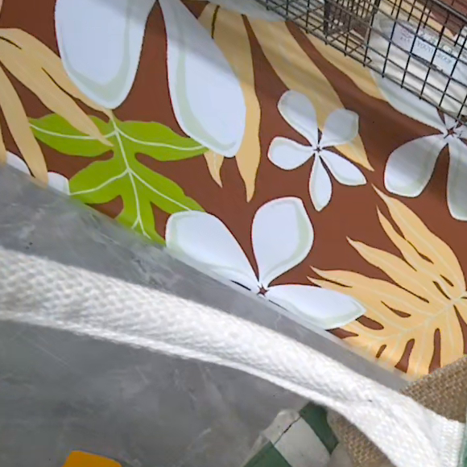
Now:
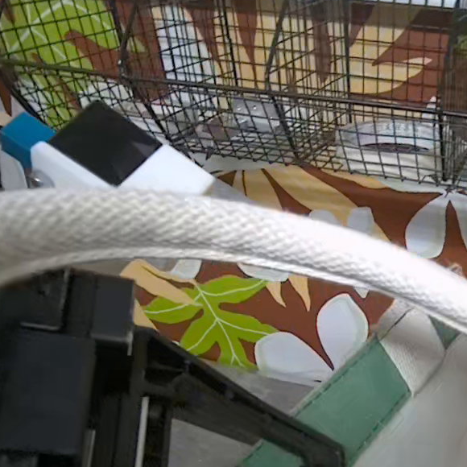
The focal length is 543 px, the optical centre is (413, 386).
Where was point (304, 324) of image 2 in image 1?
[238, 214]
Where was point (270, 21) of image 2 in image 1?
out of view
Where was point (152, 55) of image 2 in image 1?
out of view
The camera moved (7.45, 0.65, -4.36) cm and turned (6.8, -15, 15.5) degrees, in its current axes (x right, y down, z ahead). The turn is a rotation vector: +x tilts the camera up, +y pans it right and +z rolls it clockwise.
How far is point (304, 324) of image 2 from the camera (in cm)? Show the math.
In image 1: (238, 214)
Lens distortion: small, but non-square pixels can throw off triangulation
Estimated depth ≈ 65.6 cm
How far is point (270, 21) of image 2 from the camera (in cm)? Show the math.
In image 1: out of view, so can't triangulate
Estimated depth ≈ 48.0 cm
